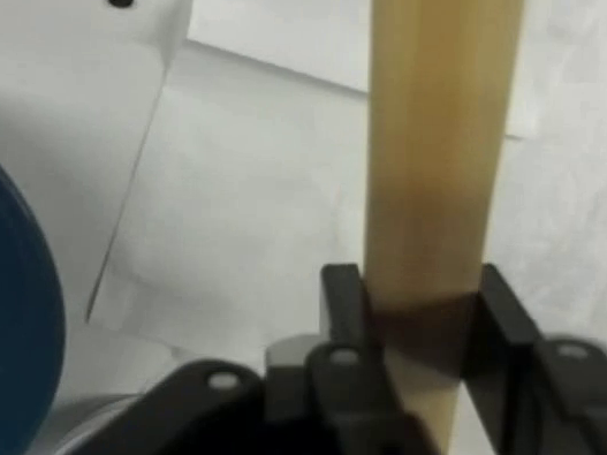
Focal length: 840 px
Along the viewing direction, how far away is the spot at pixel x=521, y=294?
A: 0.629 meters
B: 0.326 meters

B

Looking at this photo, is the spot at pixel x=74, y=330 or the spot at pixel x=326, y=426 farther from where the picture was taken?
A: the spot at pixel x=74, y=330
B: the spot at pixel x=326, y=426

A

Which has more distance from the camera: the spot at pixel x=400, y=418 or the spot at pixel x=540, y=274?
A: the spot at pixel x=540, y=274
B: the spot at pixel x=400, y=418

A

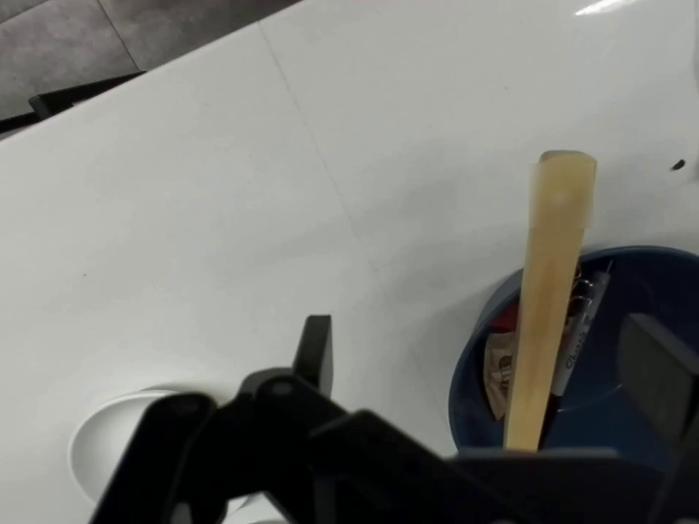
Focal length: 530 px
Along the viewing direction, how far away is the spot at pixel x=406, y=332?
A: 0.351 meters
B: 0.190 meters

A

Looking at this photo, is the spot at pixel x=155, y=356 or the spot at pixel x=496, y=71 farther from where the picture was taken?
A: the spot at pixel x=496, y=71
B: the spot at pixel x=155, y=356

B

Which has more distance from the camera: the spot at pixel x=207, y=388 or the spot at pixel x=53, y=229?
A: the spot at pixel x=207, y=388
B: the spot at pixel x=53, y=229

A

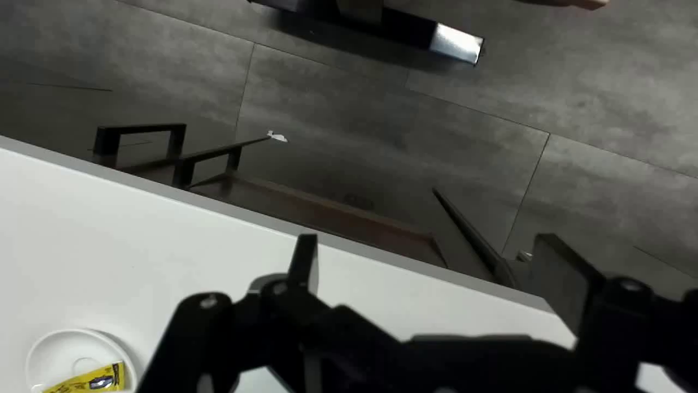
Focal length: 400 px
Along the viewing direction, how far away is the spot at pixel x=513, y=113?
A: 0.835 meters
B: 1.244 meters
C: 1.853 meters

B

Looking at this photo, is the spot at pixel x=464, y=265 or the spot at pixel x=8, y=163 farther from where the picture was taken?
A: the spot at pixel x=8, y=163
B: the spot at pixel x=464, y=265

B

Which has more distance from the camera: the spot at pixel x=32, y=317 or the spot at pixel x=495, y=210?
A: the spot at pixel x=32, y=317
B: the spot at pixel x=495, y=210

B

